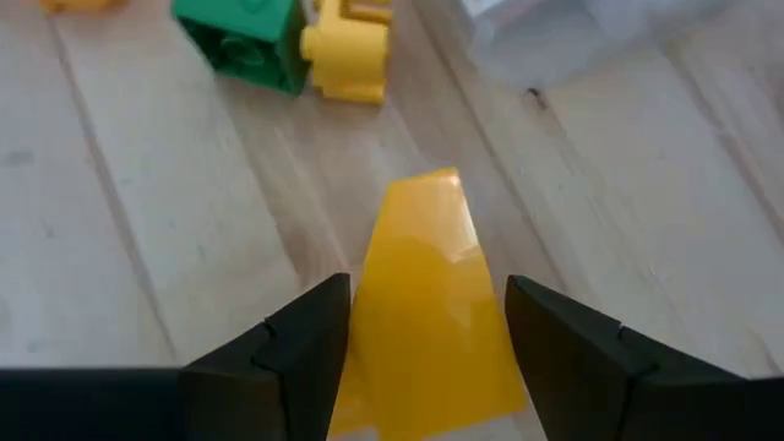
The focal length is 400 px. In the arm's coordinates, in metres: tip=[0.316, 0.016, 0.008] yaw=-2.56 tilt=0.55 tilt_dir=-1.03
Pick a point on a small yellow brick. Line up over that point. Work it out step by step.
Small yellow brick: at (433, 299)
Spot straight below the gripper: (430, 289)
Offset right in the image ≈ 0.000 m
Offset up in the image ≈ -0.002 m
Image right, in the arm's axes = (cos(yaw), sin(yaw)) = (cos(-2.56), sin(-2.56)) = (-0.836, -0.549)
Image up, in the arm's axes = (-sin(yaw), cos(yaw)) = (0.549, -0.836)
Move = offset right × image right + offset up × image up = 0.000 × (-0.836, -0.549) + (-0.002) × (0.549, -0.836) = (-0.001, 0.002) m
Goal = tip + move = (0.316, 0.016) + (-0.001, 0.002) = (0.315, 0.018) m
Length of the move = √((-0.001)² + 0.002²) = 0.002 m
Lined up before moving (within 0.02 m)? 0.002 < 0.02, so yes
